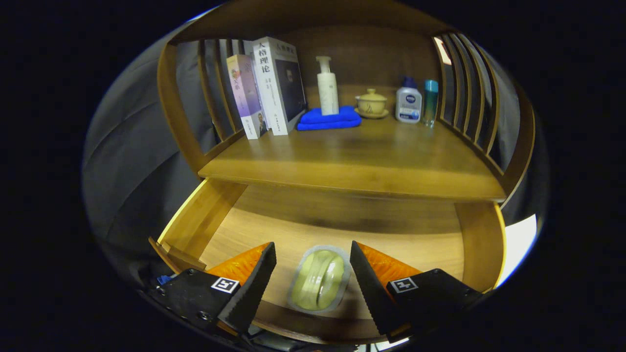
Query: Give me the depth of the books at (266, 88). No need to be exact.
Result: I'd estimate 10 inches.
Query: How far apart, point to point, are point (199, 136) and the books at (266, 88)? No need to be exact.
Result: roughly 24 inches
Query: How far is point (273, 91) from me, looking through this camera? No need to be exact.
Result: I'd say 10 inches.
Query: Identify the one closer to the camera: point (196, 135) or point (222, 282).
Result: The nearer one is point (222, 282).
